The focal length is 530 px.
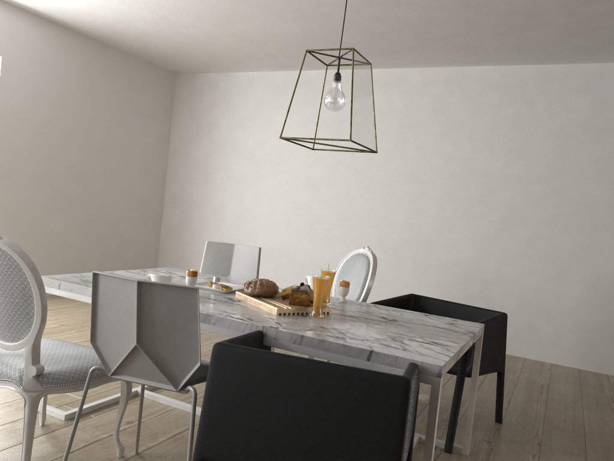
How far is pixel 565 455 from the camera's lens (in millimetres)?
2454

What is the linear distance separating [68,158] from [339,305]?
11.4 feet

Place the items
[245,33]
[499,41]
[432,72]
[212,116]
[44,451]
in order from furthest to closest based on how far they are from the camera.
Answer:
[212,116]
[432,72]
[245,33]
[499,41]
[44,451]

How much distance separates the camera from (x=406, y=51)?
4327mm

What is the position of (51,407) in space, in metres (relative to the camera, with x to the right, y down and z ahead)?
(-1.12, 0.77, 2.32)

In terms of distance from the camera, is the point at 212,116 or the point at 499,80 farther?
the point at 212,116

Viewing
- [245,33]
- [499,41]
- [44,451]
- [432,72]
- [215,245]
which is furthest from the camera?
[432,72]

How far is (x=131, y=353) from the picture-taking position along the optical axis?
1.62 meters

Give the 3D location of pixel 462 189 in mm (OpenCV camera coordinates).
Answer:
(1335, -352, 4562)

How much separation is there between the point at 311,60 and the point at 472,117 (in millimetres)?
1538

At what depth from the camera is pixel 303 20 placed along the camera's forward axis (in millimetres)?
3881

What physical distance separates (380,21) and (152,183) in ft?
10.4

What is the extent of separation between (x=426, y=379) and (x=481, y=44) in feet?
10.4

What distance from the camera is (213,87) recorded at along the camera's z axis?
5737mm

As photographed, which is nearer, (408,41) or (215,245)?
(215,245)

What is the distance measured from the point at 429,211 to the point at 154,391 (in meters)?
2.89

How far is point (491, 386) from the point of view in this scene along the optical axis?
11.2ft

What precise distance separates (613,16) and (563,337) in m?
2.36

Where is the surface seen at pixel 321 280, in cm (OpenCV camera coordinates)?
(5, 19, 204)

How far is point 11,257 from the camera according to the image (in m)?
1.66

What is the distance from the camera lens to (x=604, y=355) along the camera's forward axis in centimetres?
407

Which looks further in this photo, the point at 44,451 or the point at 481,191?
the point at 481,191

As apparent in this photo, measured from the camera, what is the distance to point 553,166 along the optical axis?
13.9ft
